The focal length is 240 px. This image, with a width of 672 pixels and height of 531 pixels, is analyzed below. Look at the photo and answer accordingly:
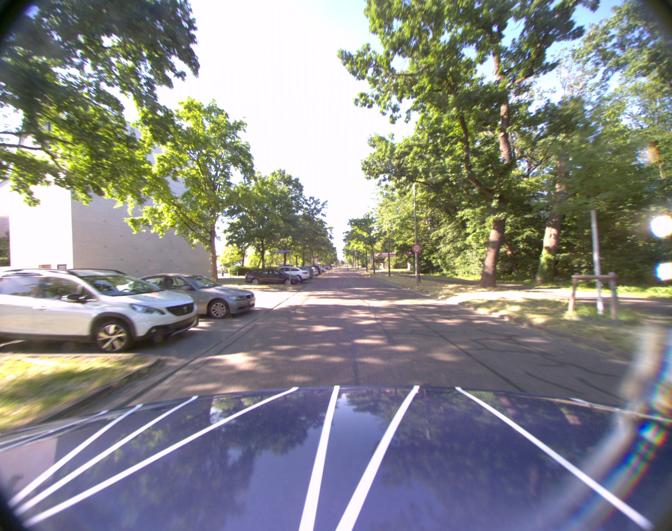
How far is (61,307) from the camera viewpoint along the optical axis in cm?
461

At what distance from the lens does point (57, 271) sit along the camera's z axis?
19.2 m

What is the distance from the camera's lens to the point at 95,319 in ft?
14.0

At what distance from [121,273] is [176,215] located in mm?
11672

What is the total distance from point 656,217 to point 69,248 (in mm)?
38282

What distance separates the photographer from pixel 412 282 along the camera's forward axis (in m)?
19.6

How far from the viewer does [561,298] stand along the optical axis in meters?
9.88

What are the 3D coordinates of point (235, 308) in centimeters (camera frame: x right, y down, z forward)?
(-310, 124, 719)

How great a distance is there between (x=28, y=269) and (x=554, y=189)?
34371mm

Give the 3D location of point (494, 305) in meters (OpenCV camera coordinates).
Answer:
(5.73, 1.37, 8.61)

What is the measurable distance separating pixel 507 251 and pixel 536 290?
6.62 m

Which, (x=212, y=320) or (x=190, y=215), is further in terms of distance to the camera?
(x=190, y=215)

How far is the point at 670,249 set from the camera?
10741 mm

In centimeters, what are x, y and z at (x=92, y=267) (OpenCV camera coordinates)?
(-2074, -5, 1998)

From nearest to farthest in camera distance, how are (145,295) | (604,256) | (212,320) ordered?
(145,295) < (212,320) < (604,256)

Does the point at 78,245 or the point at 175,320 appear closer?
the point at 175,320

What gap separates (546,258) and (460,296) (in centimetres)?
820

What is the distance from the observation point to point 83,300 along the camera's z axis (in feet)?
14.0

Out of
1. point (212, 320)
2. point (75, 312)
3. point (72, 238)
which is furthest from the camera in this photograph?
point (72, 238)

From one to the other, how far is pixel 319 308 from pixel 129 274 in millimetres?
23508

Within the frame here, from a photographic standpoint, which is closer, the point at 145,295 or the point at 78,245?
the point at 145,295

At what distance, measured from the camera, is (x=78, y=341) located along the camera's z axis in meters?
4.27

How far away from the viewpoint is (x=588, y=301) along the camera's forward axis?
8985mm
